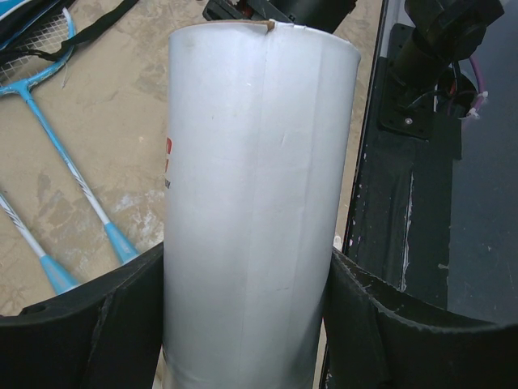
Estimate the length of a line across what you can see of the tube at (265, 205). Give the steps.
Real size ≈ 5.5 cm
Opposite edges: (166, 203), (337, 208)
Size in pixels = √((337 − 166)² + (208 − 203)²) = 171 px
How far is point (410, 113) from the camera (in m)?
0.413
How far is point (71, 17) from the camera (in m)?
0.422
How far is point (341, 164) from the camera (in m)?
0.101
